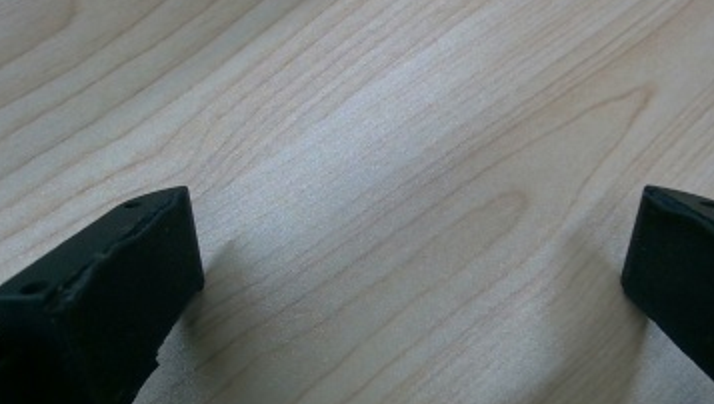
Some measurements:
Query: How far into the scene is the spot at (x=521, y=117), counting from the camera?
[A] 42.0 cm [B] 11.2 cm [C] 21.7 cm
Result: [B] 11.2 cm
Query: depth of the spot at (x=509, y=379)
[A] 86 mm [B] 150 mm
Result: [A] 86 mm
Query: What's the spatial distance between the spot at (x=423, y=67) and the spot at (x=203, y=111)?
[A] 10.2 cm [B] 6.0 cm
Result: [B] 6.0 cm
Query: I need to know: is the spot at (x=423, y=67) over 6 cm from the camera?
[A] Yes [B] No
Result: [A] Yes
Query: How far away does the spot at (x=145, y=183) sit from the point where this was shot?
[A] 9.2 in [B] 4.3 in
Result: [B] 4.3 in
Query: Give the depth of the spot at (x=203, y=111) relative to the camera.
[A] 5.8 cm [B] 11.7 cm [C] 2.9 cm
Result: [B] 11.7 cm
